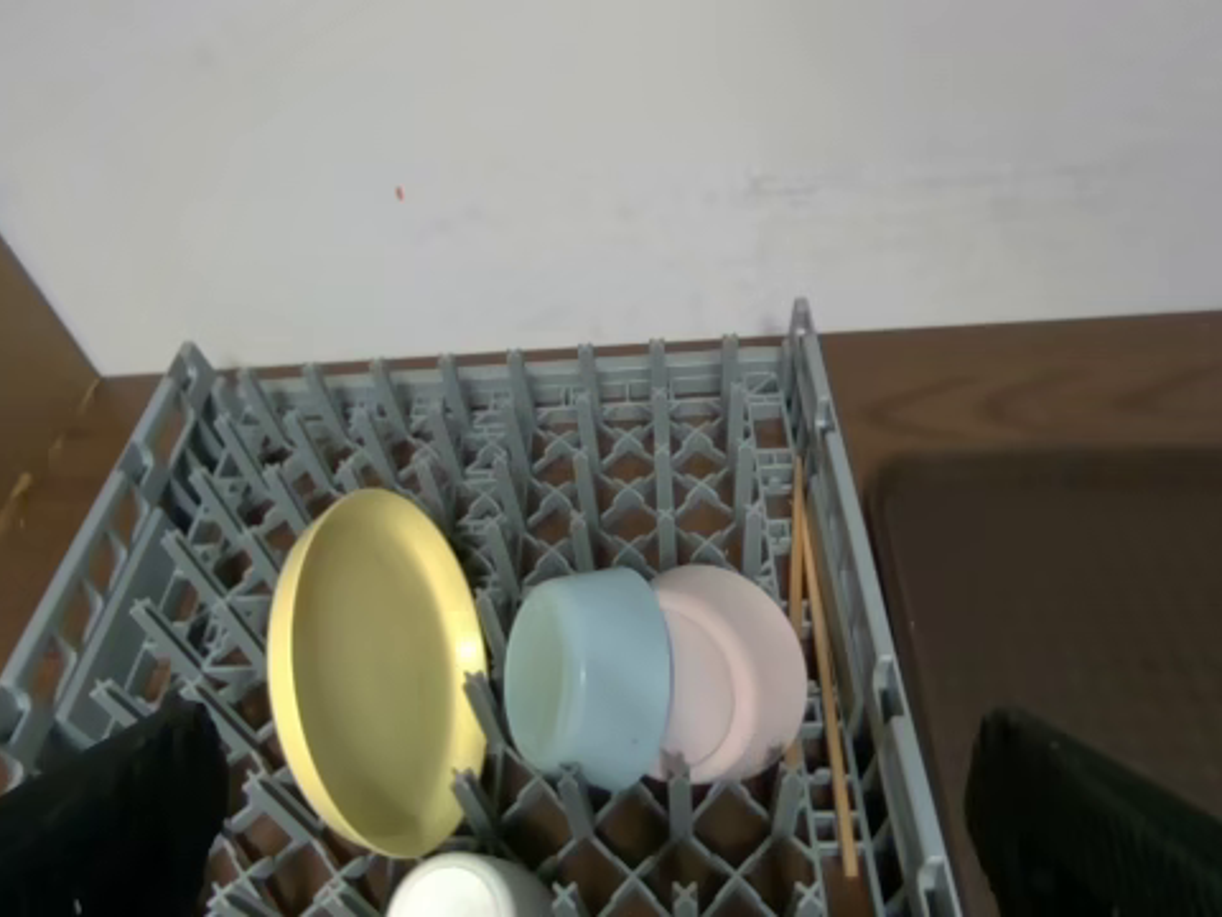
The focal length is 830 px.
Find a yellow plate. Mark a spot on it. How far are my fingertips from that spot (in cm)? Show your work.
Where the fingertips would meet: at (575, 752), depth ≈ 9.5 cm
Yellow plate: at (378, 650), depth ≈ 44.4 cm
Forward = object depth − fingertip depth = 44.4 − 9.5 = 34.9 cm
Right of the fingertips ≈ -11.0 cm
Down from the fingertips ≈ 6.9 cm
Distance = √(forward² + right² + down²) = √(34.9² + (-11.0)² + 6.9²) = 37.2 cm
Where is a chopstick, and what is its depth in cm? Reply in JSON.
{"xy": [800, 531], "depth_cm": 56.2}
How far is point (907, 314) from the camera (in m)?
0.712
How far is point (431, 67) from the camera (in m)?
0.582
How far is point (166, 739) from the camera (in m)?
0.088
